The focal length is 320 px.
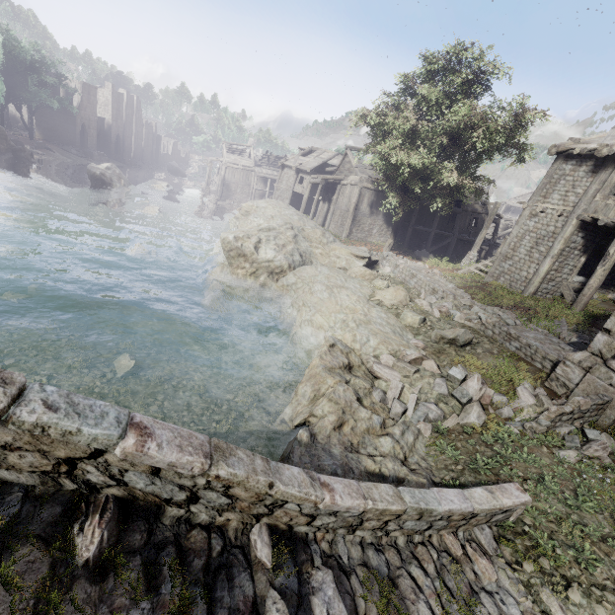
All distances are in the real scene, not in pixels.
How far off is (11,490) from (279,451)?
217 inches

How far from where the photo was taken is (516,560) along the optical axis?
4980 mm

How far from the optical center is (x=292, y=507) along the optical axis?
3339mm

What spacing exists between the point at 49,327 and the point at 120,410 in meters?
9.77

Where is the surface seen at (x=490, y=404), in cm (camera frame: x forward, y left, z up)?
(815, -467, -247)

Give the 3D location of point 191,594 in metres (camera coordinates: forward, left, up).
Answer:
(2.40, 0.88, -2.17)

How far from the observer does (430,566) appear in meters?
4.33

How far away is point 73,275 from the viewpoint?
13.8 meters

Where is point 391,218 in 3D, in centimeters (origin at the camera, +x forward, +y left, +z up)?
(3032, -802, 855)

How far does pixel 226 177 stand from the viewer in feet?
175

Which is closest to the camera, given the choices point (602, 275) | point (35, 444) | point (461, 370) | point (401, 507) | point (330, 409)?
point (35, 444)

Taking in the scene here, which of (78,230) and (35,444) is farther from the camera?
(78,230)

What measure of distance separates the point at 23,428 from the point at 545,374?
11621mm

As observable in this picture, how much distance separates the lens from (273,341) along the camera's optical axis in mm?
13449

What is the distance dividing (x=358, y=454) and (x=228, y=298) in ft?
31.8

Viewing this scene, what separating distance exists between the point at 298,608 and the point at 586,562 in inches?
194

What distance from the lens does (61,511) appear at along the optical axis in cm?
225

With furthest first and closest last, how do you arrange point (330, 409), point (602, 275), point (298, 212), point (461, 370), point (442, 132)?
point (298, 212) > point (442, 132) > point (602, 275) > point (461, 370) > point (330, 409)

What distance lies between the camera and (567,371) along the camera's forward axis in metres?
8.46

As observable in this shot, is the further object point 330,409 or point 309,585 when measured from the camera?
point 330,409

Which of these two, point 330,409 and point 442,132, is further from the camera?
point 442,132

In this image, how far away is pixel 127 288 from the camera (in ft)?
46.8

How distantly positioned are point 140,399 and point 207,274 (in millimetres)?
9371
